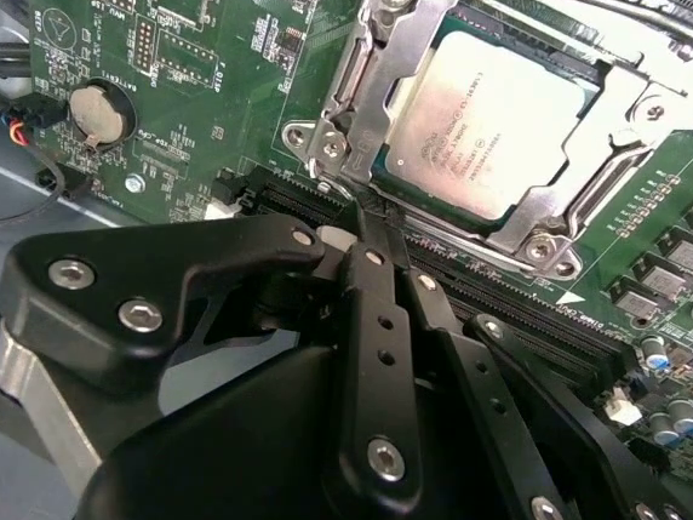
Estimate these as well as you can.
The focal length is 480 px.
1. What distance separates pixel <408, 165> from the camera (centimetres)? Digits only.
13.8
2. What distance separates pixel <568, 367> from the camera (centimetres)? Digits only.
17.0
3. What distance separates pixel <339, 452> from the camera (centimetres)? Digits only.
6.2
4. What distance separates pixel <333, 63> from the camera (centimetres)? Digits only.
13.4
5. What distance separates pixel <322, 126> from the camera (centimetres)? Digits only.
14.2
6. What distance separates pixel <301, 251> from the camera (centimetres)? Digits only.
10.7
